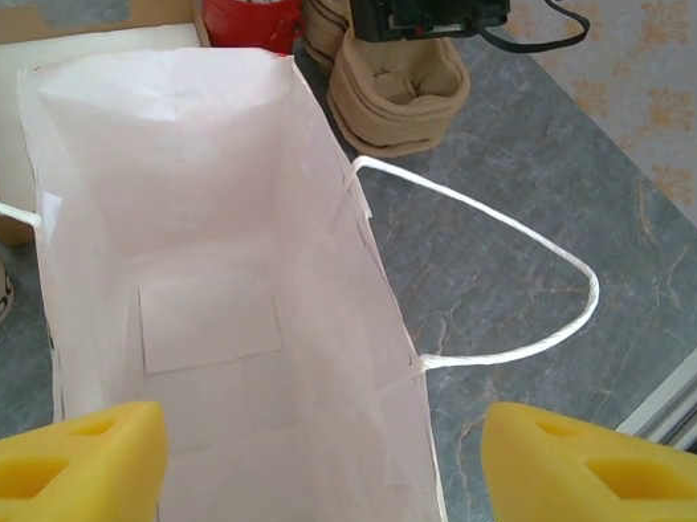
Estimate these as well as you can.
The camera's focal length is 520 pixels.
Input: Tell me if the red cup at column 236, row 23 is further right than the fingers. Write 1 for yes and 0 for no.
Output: 0
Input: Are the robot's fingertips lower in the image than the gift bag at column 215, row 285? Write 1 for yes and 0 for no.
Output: 1.
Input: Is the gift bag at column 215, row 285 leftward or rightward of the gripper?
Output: I'd say left.
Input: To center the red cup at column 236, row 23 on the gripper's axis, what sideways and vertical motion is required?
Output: Move 7.8 centimeters left and 3.9 centimeters up.
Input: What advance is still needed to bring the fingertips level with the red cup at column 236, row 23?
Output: About 42.0 centimeters, forward only.
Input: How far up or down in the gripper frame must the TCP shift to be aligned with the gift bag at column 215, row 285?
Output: It's 16.2 centimeters down in the gripper's frame.
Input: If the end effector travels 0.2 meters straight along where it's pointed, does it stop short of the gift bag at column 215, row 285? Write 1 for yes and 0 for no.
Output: 1
